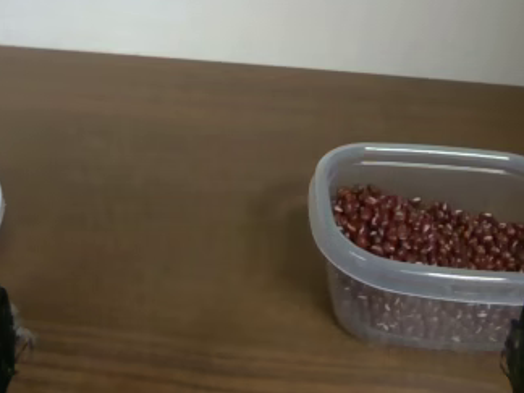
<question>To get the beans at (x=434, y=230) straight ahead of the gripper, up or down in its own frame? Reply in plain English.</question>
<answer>You'd move down.</answer>
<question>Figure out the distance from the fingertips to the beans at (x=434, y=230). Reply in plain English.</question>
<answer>roughly 247 millimeters</answer>
